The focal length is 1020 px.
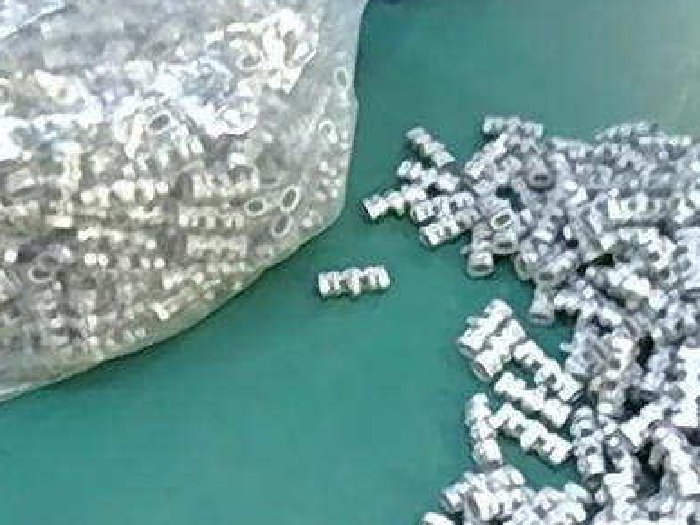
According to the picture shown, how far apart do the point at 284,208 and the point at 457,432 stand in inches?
4.37

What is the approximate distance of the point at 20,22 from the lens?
369 mm

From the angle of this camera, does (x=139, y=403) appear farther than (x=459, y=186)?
No

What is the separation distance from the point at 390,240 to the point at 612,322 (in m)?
0.107

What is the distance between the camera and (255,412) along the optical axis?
0.381 meters

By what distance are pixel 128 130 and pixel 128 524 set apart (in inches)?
5.31

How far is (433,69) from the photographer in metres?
0.563

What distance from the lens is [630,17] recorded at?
61.7 centimetres

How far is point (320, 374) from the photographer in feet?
1.310

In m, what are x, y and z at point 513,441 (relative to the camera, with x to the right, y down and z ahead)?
(0.061, 0.067, 0.379)

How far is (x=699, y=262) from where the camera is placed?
0.397m

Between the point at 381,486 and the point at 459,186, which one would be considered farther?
the point at 459,186

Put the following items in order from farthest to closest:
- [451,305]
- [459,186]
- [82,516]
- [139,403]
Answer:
[459,186]
[451,305]
[139,403]
[82,516]

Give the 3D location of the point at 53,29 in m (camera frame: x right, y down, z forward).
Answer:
(-0.108, -0.084, 0.371)

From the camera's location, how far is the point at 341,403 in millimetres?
390

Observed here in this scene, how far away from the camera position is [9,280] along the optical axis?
35.7cm

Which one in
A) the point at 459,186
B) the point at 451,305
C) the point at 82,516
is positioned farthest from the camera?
the point at 459,186

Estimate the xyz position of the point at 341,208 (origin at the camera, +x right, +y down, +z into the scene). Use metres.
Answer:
(-0.004, -0.024, 0.451)

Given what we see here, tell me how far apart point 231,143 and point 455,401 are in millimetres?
130

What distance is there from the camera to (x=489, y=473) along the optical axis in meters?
0.364

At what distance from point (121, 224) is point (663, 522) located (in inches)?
8.25

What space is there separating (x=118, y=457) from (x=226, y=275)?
0.081 meters

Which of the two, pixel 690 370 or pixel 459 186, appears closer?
pixel 690 370
